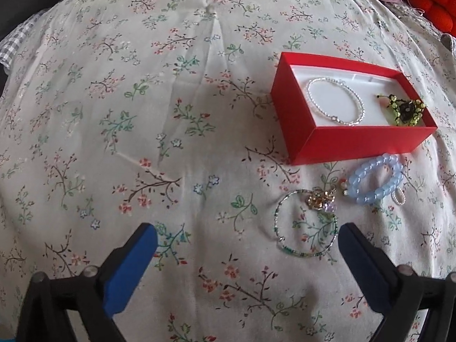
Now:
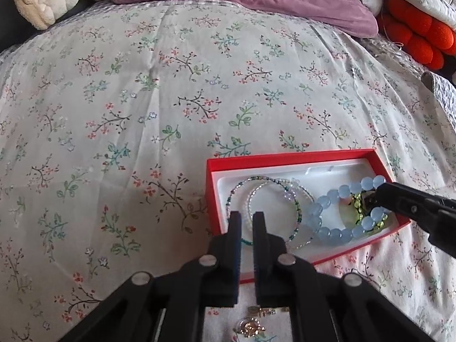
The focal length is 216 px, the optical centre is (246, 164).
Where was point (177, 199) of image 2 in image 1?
[247, 93]
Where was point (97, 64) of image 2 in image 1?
[152, 4]
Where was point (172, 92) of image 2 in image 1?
[230, 22]
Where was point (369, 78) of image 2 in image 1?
[394, 31]
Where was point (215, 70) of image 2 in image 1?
[265, 10]
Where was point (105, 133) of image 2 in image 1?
[172, 49]
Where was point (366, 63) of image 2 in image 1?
[391, 19]
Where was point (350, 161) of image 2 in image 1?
[384, 77]
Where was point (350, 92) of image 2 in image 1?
[378, 39]
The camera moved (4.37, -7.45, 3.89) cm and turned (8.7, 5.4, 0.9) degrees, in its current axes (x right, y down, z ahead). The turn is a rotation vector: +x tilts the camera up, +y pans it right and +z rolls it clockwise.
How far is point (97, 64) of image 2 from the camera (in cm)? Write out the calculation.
In image 1: (152, 4)
Lens distortion: too large to triangulate
Depth ≈ 25.5 cm
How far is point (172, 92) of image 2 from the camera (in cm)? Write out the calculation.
In image 1: (230, 22)
Lens distortion: too large to triangulate
Depth ≈ 25.8 cm
